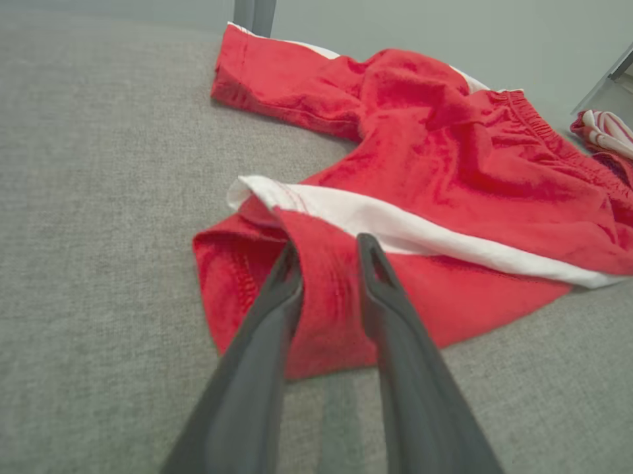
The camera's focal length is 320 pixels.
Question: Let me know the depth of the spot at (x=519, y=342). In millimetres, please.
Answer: Its depth is about 139 mm.

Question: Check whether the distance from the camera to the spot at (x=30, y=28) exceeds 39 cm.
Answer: no

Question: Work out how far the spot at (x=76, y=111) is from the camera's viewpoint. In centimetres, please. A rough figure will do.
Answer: About 15 cm.

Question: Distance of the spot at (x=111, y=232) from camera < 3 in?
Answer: no

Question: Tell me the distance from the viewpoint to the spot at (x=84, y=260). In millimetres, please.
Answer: The depth is 105 mm.

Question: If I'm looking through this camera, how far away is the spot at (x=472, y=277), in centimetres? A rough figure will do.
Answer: 15 cm or so.

